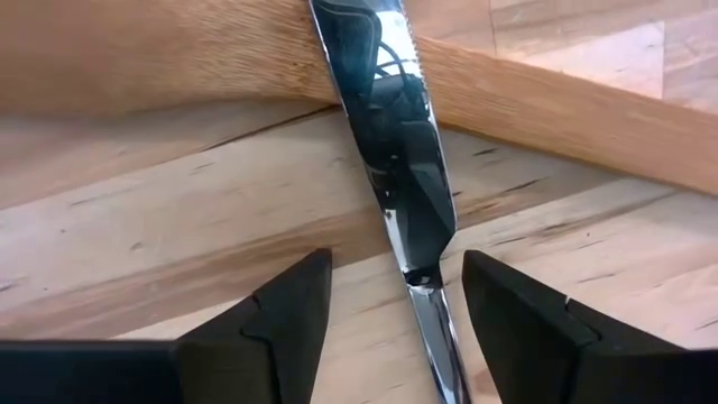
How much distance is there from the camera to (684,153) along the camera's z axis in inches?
4.37

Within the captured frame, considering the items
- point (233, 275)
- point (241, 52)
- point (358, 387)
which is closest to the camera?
point (241, 52)

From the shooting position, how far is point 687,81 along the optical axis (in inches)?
4.29

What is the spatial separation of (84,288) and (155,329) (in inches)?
0.85

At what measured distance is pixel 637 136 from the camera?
10.7cm

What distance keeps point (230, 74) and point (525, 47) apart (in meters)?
0.077

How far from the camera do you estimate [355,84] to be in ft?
0.274

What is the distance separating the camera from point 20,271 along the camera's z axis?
9.4 cm

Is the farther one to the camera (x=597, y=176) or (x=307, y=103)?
(x=597, y=176)

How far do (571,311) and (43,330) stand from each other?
0.132 meters

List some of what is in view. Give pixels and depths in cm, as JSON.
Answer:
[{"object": "silver knife", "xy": [392, 168], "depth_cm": 9.0}, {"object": "wooden spoon", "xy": [539, 107], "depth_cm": 9.9}]

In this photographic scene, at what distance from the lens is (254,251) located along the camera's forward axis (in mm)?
102

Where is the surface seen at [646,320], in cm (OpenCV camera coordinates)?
(11.0, 4.4, 13.8)

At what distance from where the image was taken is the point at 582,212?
0.117 meters

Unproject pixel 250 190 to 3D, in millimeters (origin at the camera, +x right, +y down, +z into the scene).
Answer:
(-30, -4, 97)

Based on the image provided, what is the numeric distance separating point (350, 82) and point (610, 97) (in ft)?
0.246

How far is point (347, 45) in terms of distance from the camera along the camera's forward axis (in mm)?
81

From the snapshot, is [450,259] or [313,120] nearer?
[313,120]
